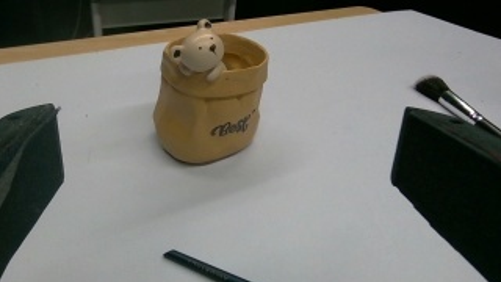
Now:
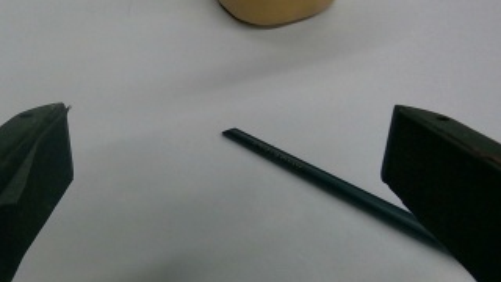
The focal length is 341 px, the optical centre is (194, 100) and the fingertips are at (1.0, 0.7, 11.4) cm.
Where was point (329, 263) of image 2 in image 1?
out of view
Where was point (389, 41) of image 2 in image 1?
[296, 168]
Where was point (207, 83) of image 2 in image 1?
[151, 213]
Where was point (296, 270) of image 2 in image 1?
out of view
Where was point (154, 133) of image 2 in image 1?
[105, 260]
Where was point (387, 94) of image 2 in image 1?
[297, 210]
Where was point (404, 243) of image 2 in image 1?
out of view
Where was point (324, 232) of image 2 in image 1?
out of view
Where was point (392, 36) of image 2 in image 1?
[299, 164]
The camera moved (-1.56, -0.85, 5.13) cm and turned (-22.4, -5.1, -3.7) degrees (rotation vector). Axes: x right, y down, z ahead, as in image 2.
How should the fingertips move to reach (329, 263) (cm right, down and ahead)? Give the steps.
In image 1: out of view, so can't triangulate
Depth ≈ 13.0 cm
Right of the camera = (x − centre x) × depth ÷ focal length = (329 − 194) × 13.0 ÷ 341 = 5.1 cm
Down from the camera = (y − centre y) × depth ÷ focal length = (263 − 100) × 13.0 ÷ 341 = 6.2 cm
Offset = (right, down, depth) − fingertips = (5.1, 6.2, 13.0) − (1.0, 0.7, 11.4) = (4.1, 5.5, 1.6) cm
Between the fingers? no
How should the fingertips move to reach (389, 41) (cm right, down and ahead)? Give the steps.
In image 1: (296, 168)
Lens distortion: small
With the camera's turn undone = (296, 168) rotated by (22.4, 5.1, 3.7) degrees = (329, 41)
Parallax in x = 329 − 389 = -60 px
Pixels from centre = 329 − 194 = 135 px
Depth = (focal length × move right − pixels from centre × move ahead) ÷ parallax = (341 × (-1.56) − 135 × 5.13) ÷ (-60) = (-531.96 − 692.55) ÷ (-60) = -1224.51 ÷ (-60) = 20.4 cm
Right of the camera = (x − centre x) × depth ÷ focal length = (389 − 194) × 20.4 ÷ 341 = 11.7 cm
Down from the camera = (y − centre y) × depth ÷ focal length = (41 − 100) × 20.4 ÷ 341 = -3.5 cm
Offset = (right, down, depth) − fingertips = (11.7, -3.5, 20.4) − (1.0, 0.7, 11.4) = (10.7, -4.2, 9.0) cm
Between the fingers? no
